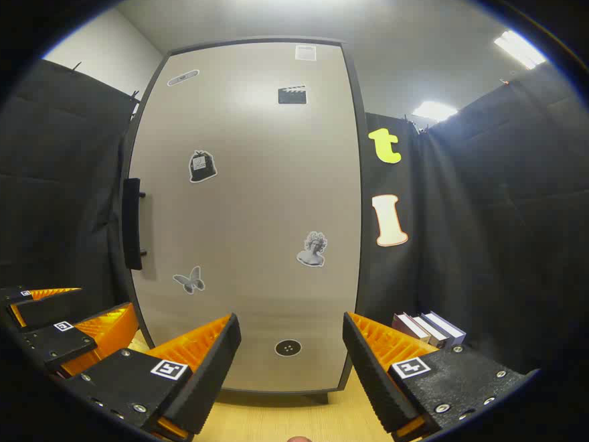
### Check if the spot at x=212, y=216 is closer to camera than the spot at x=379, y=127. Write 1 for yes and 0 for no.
1

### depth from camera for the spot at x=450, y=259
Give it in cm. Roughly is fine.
69 cm

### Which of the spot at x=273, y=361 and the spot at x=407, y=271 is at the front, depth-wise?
the spot at x=273, y=361

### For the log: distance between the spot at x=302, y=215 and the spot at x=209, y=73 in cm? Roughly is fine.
34 cm

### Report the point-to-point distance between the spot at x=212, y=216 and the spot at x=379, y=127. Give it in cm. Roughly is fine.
131 cm

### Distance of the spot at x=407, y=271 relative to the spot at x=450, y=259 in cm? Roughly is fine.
22 cm

